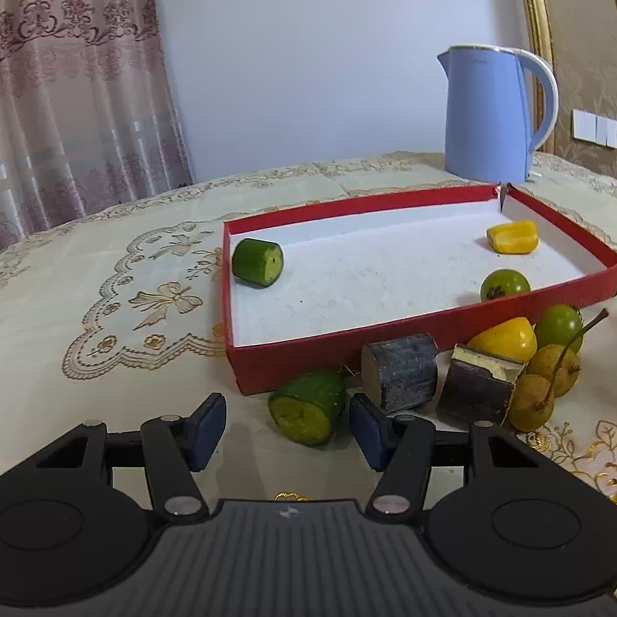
Looking at this photo, which side of the green chunk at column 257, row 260 holds the grey log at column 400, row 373, right or left? Right.
If the photo were rotated 90 degrees counterclockwise, would the green chunk appear below or above the green tomato at column 500, row 284? Below.
Would the grey log need a longer hook than the blue kettle to pull it in to the camera? No.
After exchanging the two side halves of this picture, would the left half contain the blue kettle? Yes.
From the viewpoint of someone facing the lens, which side is the grey log on when compared to the green tomato at column 500, row 284, right or left? Right.
Left or right: which direction should I push the blue kettle to close its gap with the photo's centre line? Left.
